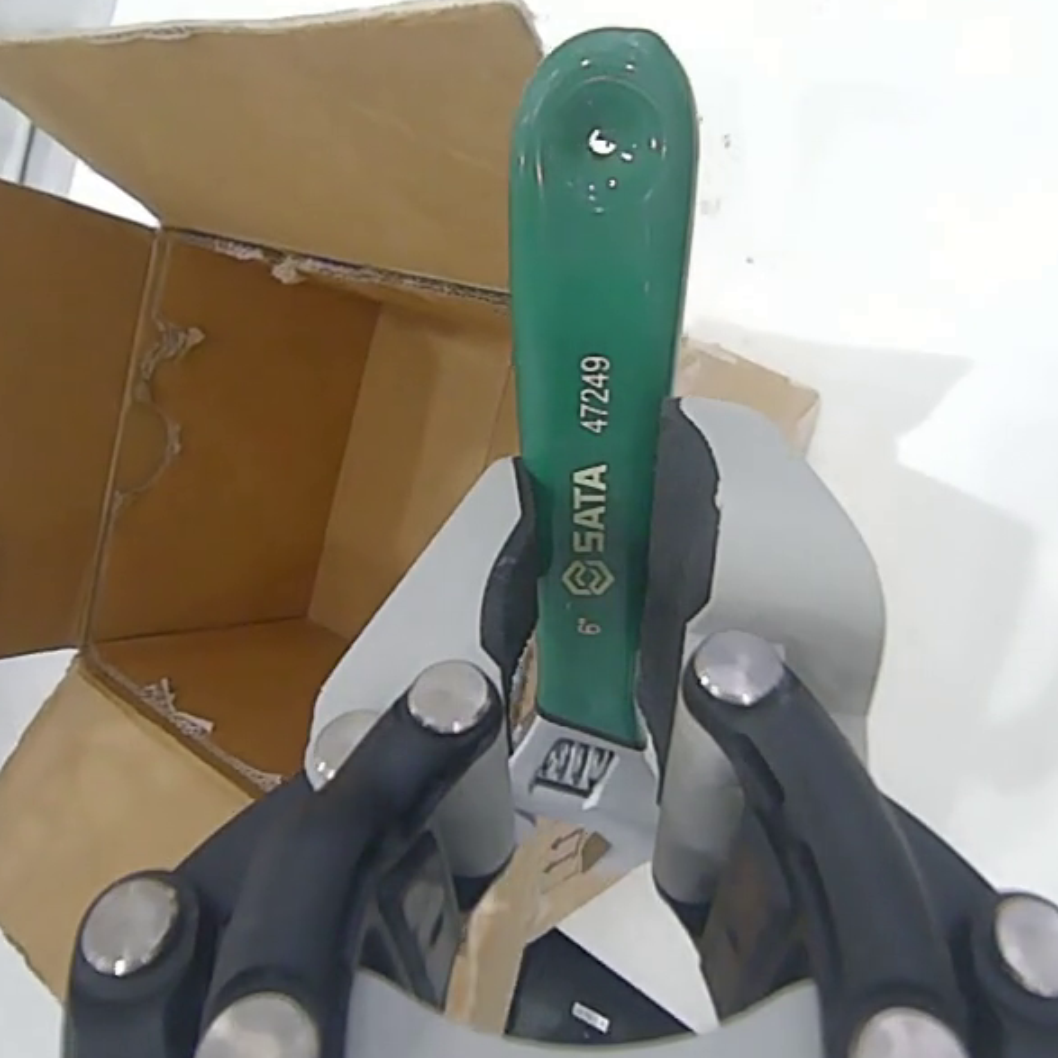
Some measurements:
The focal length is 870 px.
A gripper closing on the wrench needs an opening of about 0.8 inches.
